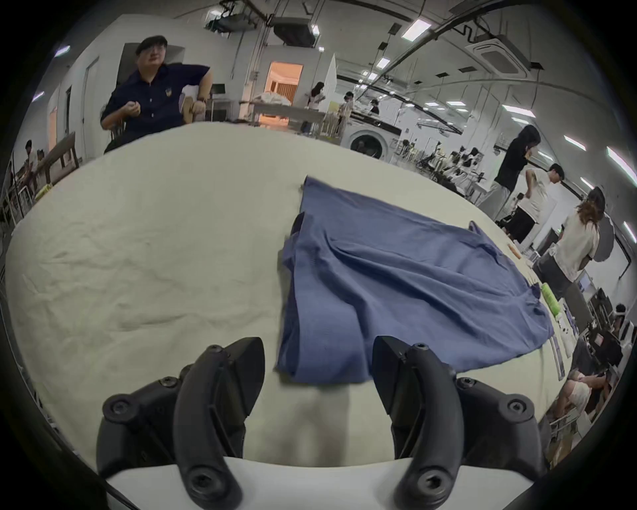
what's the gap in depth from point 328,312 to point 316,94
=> 389.8 cm
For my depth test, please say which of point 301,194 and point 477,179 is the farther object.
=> point 477,179
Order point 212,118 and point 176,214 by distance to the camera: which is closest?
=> point 176,214
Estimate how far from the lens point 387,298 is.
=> 18.2 cm
